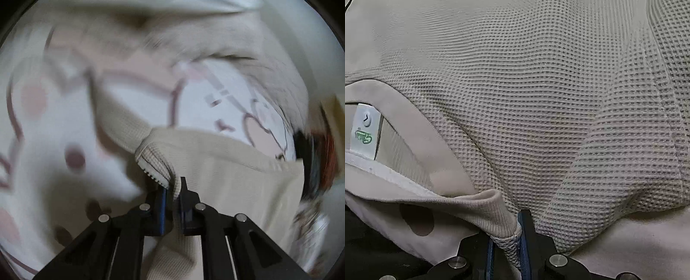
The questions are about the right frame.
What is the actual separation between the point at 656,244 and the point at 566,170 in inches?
2.40

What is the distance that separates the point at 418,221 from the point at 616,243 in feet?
0.33

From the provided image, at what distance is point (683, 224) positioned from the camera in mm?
87

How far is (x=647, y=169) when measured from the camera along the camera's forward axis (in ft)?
0.28

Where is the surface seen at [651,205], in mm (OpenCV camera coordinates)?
(63, 29, 91)

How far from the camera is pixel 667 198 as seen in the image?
8.6 centimetres

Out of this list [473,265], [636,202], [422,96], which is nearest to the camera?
[473,265]

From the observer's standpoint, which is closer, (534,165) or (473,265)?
(473,265)

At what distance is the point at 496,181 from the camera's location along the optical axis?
104mm

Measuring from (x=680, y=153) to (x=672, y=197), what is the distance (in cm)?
2.1

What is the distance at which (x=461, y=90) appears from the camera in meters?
0.11

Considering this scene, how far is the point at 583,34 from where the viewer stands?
0.338ft

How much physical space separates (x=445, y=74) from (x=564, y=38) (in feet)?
0.21

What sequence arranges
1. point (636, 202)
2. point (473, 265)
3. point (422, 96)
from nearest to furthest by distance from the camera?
point (473, 265)
point (636, 202)
point (422, 96)

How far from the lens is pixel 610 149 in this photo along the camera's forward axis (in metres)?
0.09

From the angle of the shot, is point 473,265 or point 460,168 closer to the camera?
point 473,265

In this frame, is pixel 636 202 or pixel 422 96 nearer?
pixel 636 202

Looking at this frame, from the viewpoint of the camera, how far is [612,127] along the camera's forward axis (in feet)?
0.30

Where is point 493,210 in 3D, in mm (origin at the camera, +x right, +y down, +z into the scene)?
(-9, 27, 84)

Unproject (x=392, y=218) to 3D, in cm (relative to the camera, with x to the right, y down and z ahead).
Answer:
(-6.4, 3.9, 10.0)

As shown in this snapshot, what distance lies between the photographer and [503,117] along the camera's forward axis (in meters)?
0.11

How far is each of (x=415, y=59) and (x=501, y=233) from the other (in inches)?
4.47

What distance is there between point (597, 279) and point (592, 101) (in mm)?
73
